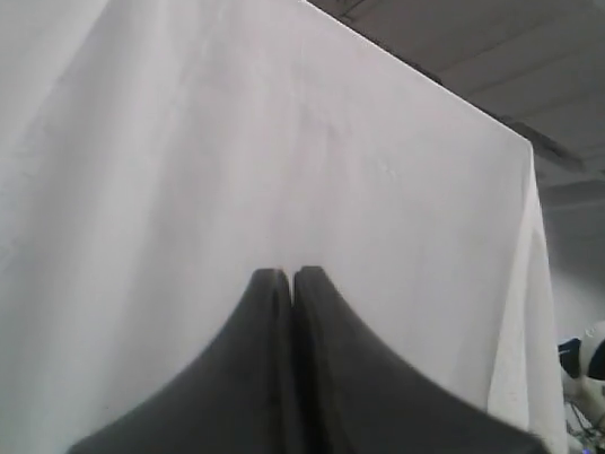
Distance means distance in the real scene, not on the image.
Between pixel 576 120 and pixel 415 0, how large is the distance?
134.8 cm

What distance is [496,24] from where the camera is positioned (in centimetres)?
248.1

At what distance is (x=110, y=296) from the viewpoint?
1.467 feet

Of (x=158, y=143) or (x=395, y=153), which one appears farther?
(x=395, y=153)

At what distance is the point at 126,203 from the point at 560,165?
3.793 metres

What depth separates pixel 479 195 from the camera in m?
0.647

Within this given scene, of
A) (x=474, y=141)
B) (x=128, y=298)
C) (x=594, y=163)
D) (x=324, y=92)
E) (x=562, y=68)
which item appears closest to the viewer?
(x=128, y=298)

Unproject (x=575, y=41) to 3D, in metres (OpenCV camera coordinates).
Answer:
(1.225, -0.837, 2.505)

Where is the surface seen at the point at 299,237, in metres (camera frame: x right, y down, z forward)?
(-0.003, 0.010, 0.528)

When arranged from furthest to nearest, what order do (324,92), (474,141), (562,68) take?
(562,68) → (474,141) → (324,92)

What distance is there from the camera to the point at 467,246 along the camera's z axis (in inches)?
24.85

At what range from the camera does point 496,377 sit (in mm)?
628

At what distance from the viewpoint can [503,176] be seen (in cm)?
67.2

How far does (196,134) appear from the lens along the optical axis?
1.578 feet

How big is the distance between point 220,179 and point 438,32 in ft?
7.871

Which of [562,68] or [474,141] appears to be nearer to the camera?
[474,141]

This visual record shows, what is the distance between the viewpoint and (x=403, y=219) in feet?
1.941

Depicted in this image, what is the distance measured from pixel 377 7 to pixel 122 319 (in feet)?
7.766

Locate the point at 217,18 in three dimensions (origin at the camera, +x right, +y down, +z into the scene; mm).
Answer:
(-78, -191, 497)

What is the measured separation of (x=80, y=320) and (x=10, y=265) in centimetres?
6.6

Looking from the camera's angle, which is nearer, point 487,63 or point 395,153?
point 395,153

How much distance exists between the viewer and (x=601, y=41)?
2.483 metres

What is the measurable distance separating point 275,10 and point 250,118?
0.117 metres
